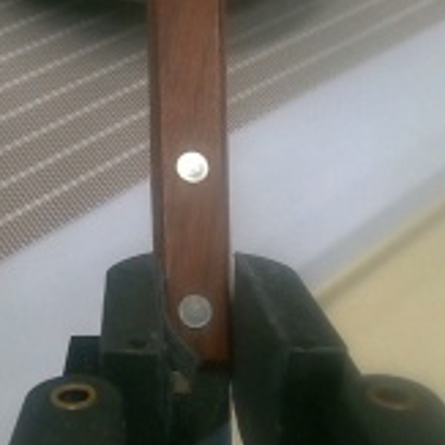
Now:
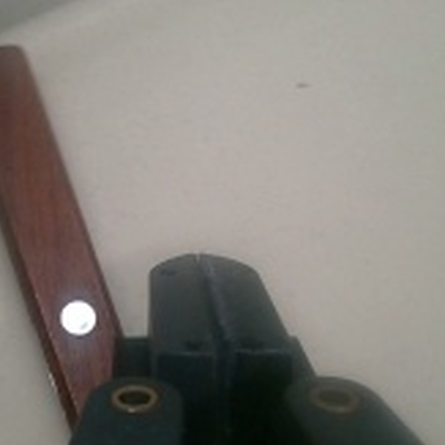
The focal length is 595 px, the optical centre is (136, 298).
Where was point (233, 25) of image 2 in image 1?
hidden
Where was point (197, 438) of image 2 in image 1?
on the gripper
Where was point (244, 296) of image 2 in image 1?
on the gripper
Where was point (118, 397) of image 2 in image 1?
on the gripper
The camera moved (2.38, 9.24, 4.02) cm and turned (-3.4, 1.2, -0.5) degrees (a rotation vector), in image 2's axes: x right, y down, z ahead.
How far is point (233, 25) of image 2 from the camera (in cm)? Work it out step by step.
Same point in image 1: hidden, so can't triangulate
Depth: about 14.7 cm
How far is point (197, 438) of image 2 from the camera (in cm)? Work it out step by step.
Same point in image 1: it moves with the camera, so can't triangulate
Depth: about 7.9 cm
